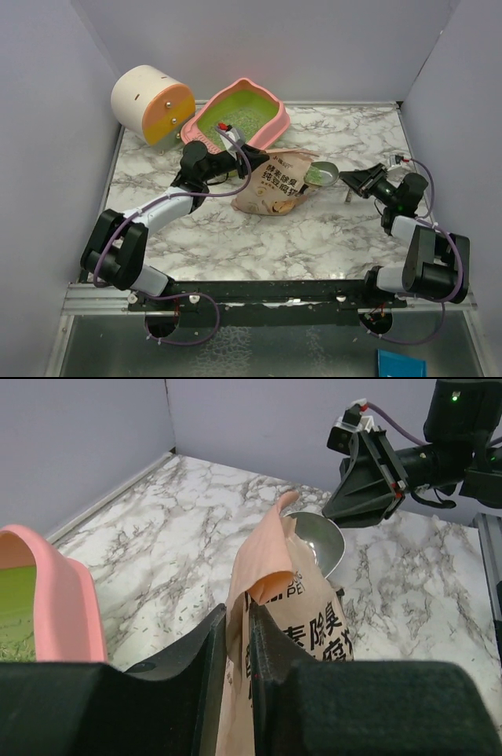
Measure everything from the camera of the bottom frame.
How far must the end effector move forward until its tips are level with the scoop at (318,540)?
It's 6.7 inches.
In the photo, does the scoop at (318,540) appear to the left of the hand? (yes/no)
No
